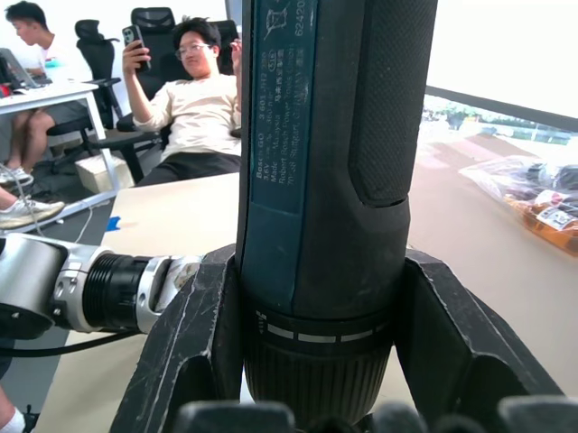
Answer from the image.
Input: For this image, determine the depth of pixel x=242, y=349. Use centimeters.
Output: 8 centimeters.
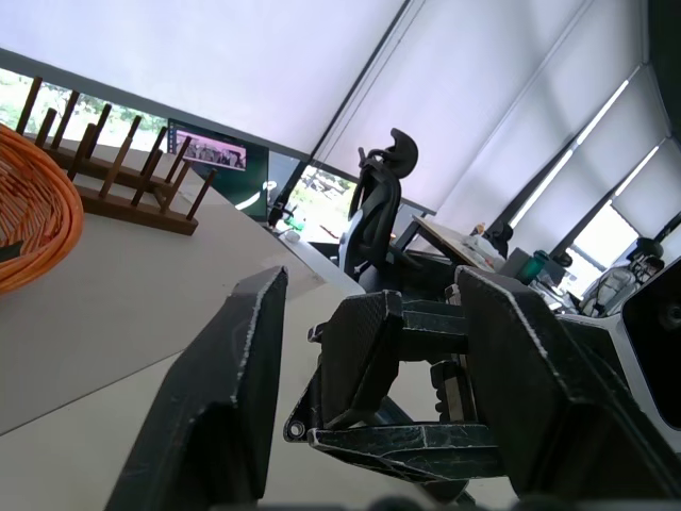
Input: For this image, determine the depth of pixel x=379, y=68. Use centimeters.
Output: 144 centimeters.
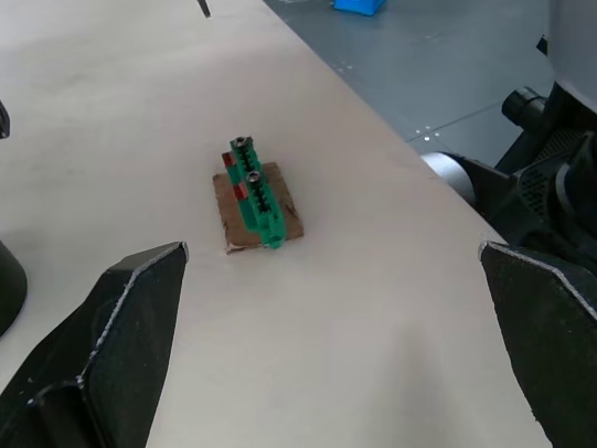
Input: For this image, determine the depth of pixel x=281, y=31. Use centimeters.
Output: 27 centimeters.
